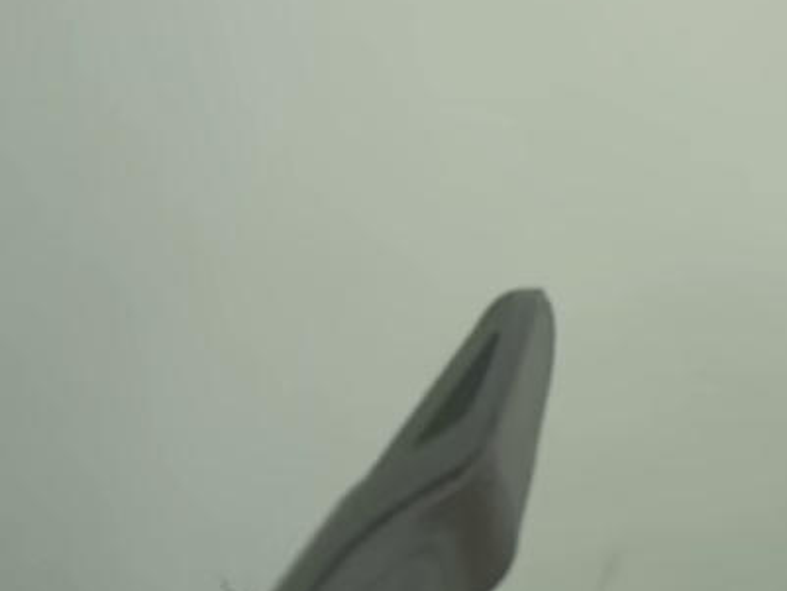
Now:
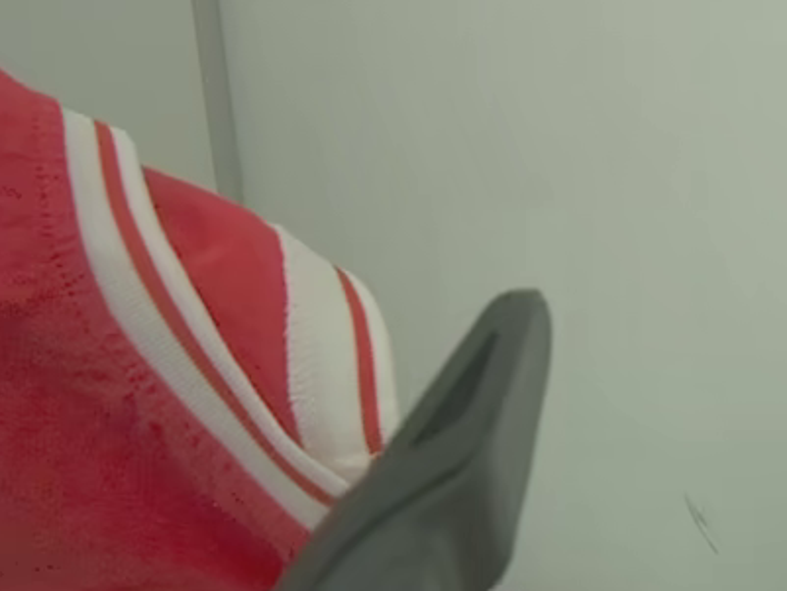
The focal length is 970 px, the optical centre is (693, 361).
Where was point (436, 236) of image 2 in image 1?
out of view
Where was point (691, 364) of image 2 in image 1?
[191, 414]
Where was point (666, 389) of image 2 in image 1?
[166, 451]
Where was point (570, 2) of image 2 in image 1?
out of view
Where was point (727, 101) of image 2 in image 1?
[164, 79]
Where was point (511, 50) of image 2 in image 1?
out of view
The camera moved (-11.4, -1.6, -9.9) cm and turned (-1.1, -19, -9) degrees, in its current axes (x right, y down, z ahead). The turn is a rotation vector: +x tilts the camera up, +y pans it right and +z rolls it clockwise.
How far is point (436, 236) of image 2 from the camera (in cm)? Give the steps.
Match in image 1: out of view, so can't triangulate
Depth by eye ≈ 92.5 cm
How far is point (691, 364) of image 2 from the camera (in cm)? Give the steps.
Match in image 1: (191, 414)
Lens distortion: small
Without the rotation = (191, 414) rotated by (1.1, 19, 9) degrees = (549, 343)
Disparity in x = 549 − 691 = -142 px
Pixels from centre = 549 − 693 = -144 px
Depth = (focal length × move right − pixels from centre × move ahead) / disparity = (970 × (-11.4) − (-144) × (-9.9)) / (-142) = (-11058 − 1425.6) / (-142) = -12483.6 / (-142) = 87.9 cm
